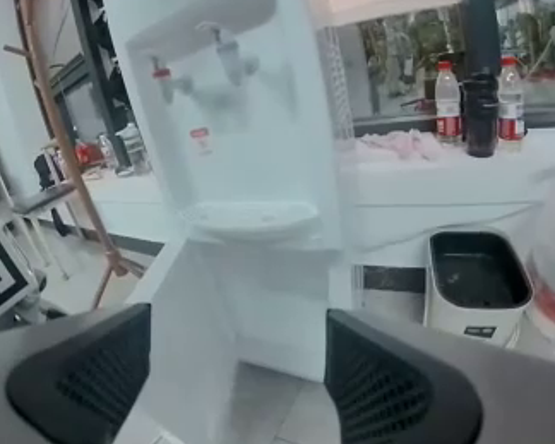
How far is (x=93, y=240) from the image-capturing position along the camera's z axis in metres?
1.426

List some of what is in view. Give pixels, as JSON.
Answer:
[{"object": "white water dispenser", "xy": [216, 76]}]

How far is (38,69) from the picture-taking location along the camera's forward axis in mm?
487

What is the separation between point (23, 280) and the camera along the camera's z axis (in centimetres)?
16.4

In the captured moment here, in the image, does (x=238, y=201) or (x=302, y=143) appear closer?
(x=302, y=143)

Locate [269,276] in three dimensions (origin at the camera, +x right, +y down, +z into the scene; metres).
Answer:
(-0.014, 0.106, 0.502)

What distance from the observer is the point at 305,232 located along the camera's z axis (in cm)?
34.8

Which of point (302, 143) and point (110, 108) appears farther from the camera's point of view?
point (110, 108)

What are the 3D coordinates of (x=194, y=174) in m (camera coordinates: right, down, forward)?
(-0.137, -0.078, 0.408)

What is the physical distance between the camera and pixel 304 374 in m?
0.563

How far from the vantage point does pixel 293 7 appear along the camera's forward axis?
8.35 inches

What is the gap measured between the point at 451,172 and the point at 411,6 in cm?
55.9

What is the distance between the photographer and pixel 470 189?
1.812 ft

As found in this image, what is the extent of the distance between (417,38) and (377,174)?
543 millimetres

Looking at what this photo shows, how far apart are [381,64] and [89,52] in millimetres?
1439

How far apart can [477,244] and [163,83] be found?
0.748 metres

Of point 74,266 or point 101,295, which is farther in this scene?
point 74,266

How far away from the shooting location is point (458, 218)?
590 mm
